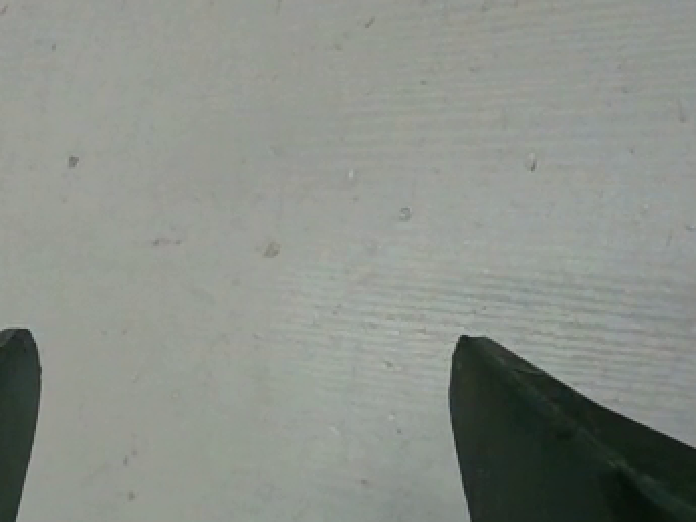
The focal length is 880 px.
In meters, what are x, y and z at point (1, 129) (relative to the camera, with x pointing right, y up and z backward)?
(-0.137, 0.052, -0.332)

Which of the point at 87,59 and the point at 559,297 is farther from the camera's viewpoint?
the point at 87,59

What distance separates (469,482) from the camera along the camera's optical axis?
139 mm

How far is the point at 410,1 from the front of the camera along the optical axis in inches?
10.66

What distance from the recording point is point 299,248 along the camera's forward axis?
0.875ft

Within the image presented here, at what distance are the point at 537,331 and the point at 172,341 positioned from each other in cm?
11.4

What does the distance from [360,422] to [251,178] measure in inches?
3.37

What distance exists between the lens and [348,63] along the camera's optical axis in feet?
0.901

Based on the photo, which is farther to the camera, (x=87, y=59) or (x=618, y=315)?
(x=87, y=59)

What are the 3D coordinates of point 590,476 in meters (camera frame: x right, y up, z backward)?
(0.024, -0.022, -0.091)

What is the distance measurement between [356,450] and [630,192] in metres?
0.100

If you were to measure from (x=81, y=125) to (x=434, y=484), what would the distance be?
0.181 meters

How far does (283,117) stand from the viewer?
0.280 meters

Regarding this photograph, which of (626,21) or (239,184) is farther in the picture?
(239,184)

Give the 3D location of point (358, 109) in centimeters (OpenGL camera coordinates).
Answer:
(0.2, 4.6, -26.9)

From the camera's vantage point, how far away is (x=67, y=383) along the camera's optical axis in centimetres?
29.0

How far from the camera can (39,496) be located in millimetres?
284

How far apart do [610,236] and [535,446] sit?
13.4 cm

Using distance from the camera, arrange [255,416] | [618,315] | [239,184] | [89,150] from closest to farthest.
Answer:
[618,315] → [255,416] → [239,184] → [89,150]

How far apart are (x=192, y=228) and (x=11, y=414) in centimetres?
16.0

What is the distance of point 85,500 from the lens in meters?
0.276

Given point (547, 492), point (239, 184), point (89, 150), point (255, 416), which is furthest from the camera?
point (89, 150)

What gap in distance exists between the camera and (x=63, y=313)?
297mm
